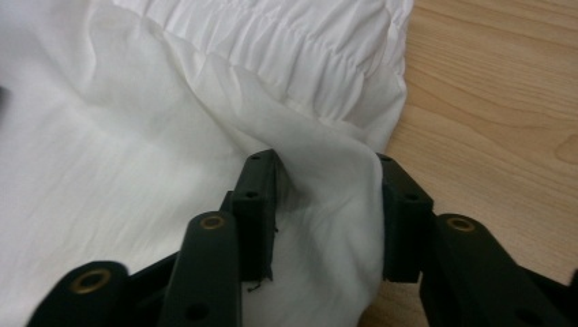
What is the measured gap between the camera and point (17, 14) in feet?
0.51

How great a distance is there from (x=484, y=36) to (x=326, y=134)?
0.11 metres

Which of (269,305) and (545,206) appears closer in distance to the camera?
(269,305)

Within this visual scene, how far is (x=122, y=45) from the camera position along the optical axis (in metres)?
0.13

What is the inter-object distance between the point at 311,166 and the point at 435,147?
0.06 m

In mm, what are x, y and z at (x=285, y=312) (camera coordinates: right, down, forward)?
(-1, 39, 77)

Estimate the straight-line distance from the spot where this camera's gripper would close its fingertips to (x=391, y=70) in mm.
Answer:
54

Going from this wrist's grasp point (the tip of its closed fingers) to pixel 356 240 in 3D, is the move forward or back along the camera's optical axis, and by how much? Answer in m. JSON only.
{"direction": "back", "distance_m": 0.033}

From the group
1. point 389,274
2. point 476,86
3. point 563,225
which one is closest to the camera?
point 389,274

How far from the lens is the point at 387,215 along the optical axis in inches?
3.05

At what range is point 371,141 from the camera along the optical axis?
0.332 feet

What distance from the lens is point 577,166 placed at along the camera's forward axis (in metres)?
0.11

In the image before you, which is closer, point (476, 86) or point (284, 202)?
point (284, 202)

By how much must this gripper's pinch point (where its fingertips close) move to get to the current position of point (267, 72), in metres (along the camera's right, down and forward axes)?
(-0.017, -0.042, 0.005)

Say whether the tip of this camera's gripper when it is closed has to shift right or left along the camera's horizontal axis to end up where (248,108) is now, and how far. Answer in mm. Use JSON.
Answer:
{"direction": "left", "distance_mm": 23}

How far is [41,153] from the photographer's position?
10.5cm

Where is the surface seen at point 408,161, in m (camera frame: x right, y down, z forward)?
(0.048, -0.001, 0.117)

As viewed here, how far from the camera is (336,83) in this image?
0.363 feet

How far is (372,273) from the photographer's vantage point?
7.7cm

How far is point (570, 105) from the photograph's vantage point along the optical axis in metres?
0.12

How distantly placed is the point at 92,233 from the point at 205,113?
5.3 centimetres

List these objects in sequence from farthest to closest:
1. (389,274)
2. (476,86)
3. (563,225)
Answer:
(476,86) > (563,225) > (389,274)

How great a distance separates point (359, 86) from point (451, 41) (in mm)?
70

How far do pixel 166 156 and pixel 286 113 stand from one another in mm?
44

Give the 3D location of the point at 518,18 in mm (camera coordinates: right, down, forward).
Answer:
(114, -72, 146)

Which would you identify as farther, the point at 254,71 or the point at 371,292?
the point at 254,71

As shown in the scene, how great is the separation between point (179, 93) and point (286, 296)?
83mm
